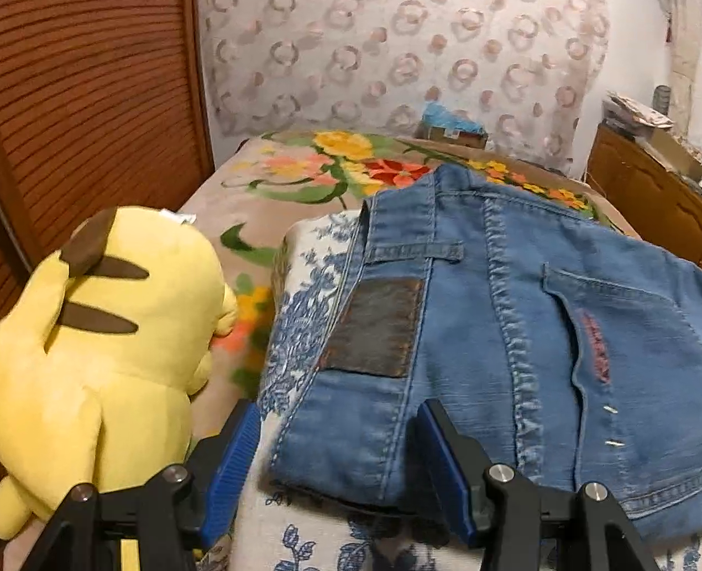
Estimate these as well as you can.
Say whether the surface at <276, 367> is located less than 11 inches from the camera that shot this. yes
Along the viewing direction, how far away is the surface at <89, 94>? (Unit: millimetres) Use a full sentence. From the lens, the surface at <89, 94> is about 408 millimetres away.
